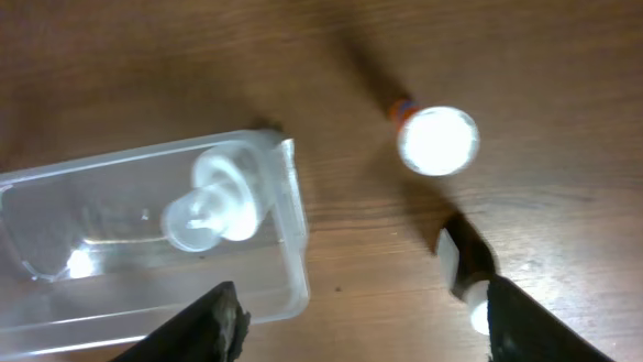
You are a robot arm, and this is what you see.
How far does the container @ (x=99, y=281) sit to either side of the jaws?
left 253 mm
Is the white cap @ (x=438, y=136) less than 50 mm from where the fingers end?
no
What advance is still needed to bring the fingertips level with the container @ (x=99, y=281)?
204 mm
